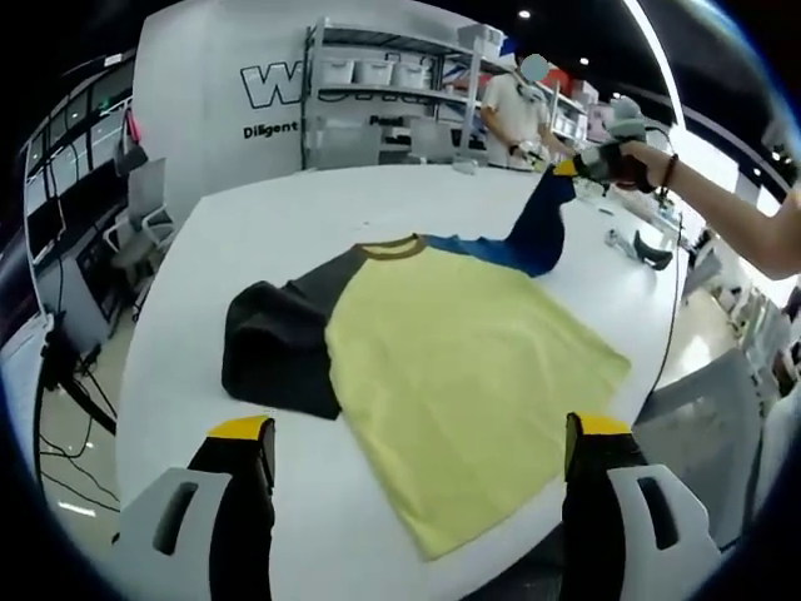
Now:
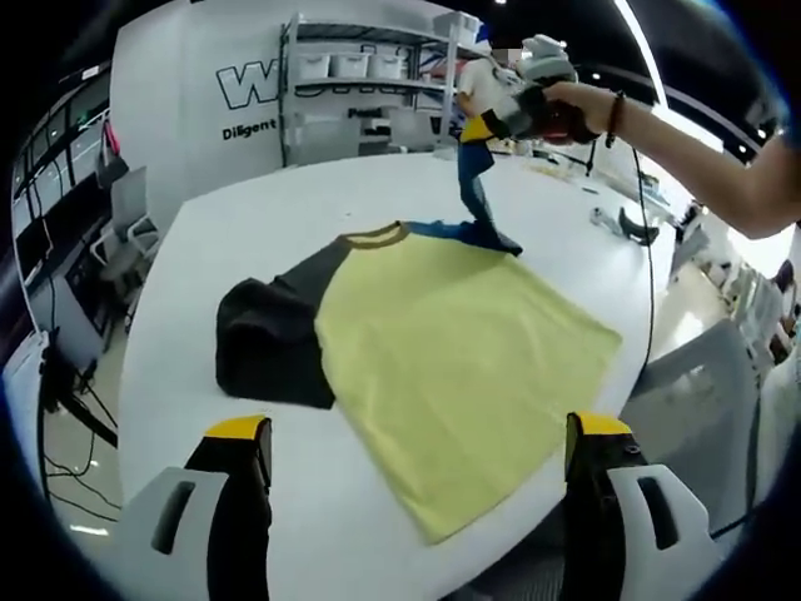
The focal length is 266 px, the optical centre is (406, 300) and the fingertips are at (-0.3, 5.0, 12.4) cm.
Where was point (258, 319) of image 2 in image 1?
[268, 324]
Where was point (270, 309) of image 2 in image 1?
[282, 315]
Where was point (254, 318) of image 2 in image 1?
[264, 322]
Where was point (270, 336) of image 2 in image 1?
[280, 342]
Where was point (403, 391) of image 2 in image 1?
[410, 407]
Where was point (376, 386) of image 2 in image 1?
[383, 400]
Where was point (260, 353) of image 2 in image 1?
[267, 358]
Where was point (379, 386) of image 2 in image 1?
[387, 400]
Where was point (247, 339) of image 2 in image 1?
[255, 344]
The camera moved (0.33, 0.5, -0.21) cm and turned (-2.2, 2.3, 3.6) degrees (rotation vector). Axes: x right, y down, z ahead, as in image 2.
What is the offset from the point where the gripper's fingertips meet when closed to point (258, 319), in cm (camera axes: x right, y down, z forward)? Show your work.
In image 1: (268, 324)
Lens distortion: too large to triangulate
Depth by eye ≈ 27.0 cm
Right of the camera ≈ -17.0 cm
Down from the camera ≈ 2.2 cm
Offset = (right, down, depth) - fingertips = (-17.0, 2.2, 27.0) - (-0.3, 5.0, 12.4) = (-16.7, -2.8, 14.6) cm
Would the fingertips close on that exact spot? no
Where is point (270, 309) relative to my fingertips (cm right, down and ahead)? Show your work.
In image 1: (282, 315)
Lens distortion: small
Without the rotation = (282, 315) rotated by (2.2, -2.3, -3.6) degrees = (270, 313)
Parallax in y = 313 - 309 = 4 px, too small to triangulate
Depth by eye ≈ 30.4 cm
Right of the camera ≈ -17.1 cm
Down from the camera ≈ 1.2 cm
Offset = (right, down, depth) - fingertips = (-17.1, 1.2, 30.4) - (-0.3, 5.0, 12.4) = (-16.8, -3.8, 18.0) cm
Would the fingertips close on that exact spot? no
